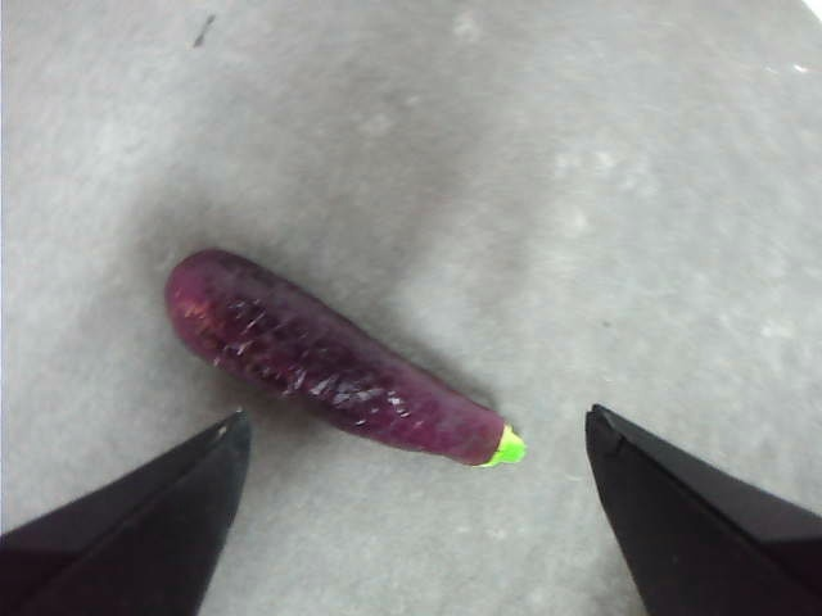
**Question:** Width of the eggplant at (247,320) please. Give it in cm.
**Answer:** 3.6 centimeters

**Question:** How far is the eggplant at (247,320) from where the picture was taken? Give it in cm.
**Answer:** 20.5 centimeters

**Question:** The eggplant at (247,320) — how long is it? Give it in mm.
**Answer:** 167 millimeters

